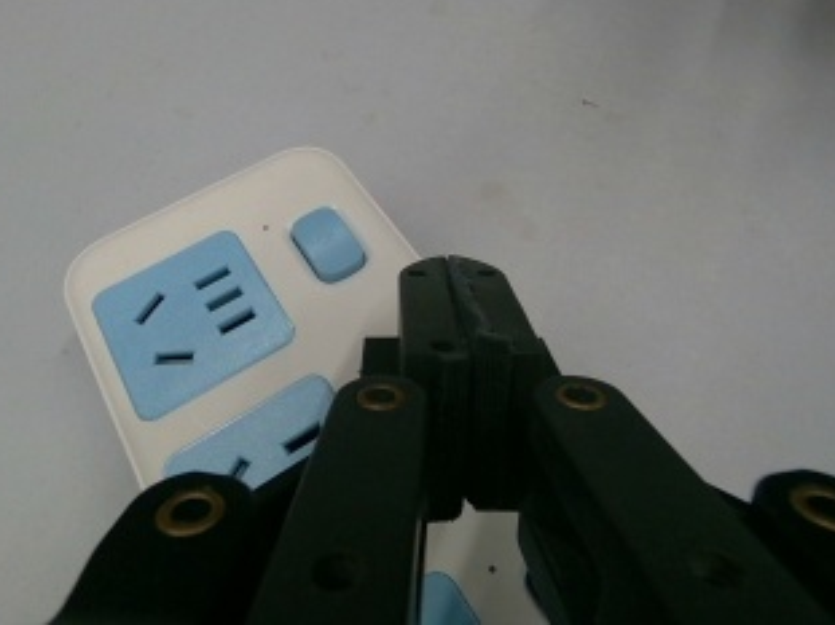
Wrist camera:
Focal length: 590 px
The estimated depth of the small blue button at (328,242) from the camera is 12.6 cm.
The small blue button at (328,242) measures 1.1 cm across.
